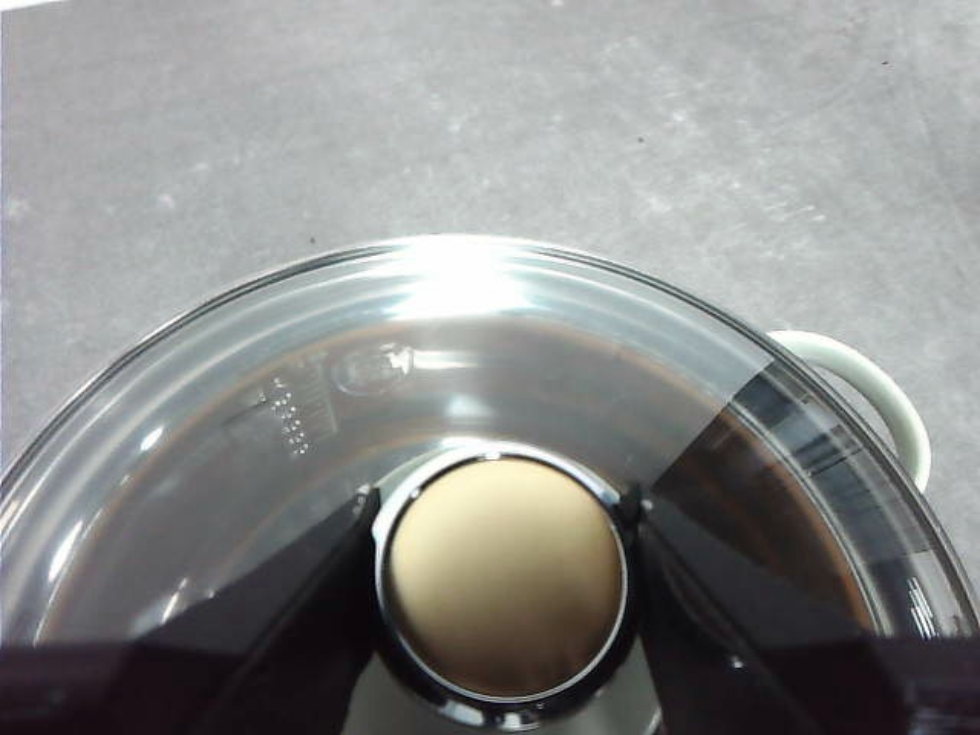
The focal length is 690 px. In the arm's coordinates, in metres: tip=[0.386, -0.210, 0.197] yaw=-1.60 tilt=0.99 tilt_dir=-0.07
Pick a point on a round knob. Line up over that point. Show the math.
Round knob: pixel (504, 574)
Spot straight below the gripper: (501, 509)
Gap right in the image ≈ 0.000 m
Gap up in the image ≈ -0.019 m
Image right, in the arm's axes = (cos(yaw), sin(yaw)) = (cos(-1.60), sin(-1.60)) = (-0.029, -1.000)
Image up, in the arm's axes = (-sin(yaw), cos(yaw)) = (1.000, -0.029)
Move = gap right × image right + gap up × image up = 0.000 × (-0.029, -1.000) + (-0.019) × (1.000, -0.029) = (-0.019, 0.001) m
Target = tip + move = (0.386, -0.210) + (-0.019, 0.001) = (0.367, -0.209) m
Length of the move = √((-0.019)² + 0.001²) = 0.019 m
Lined up before moving (within 0.02 m)? 0.019 < 0.02, so yes
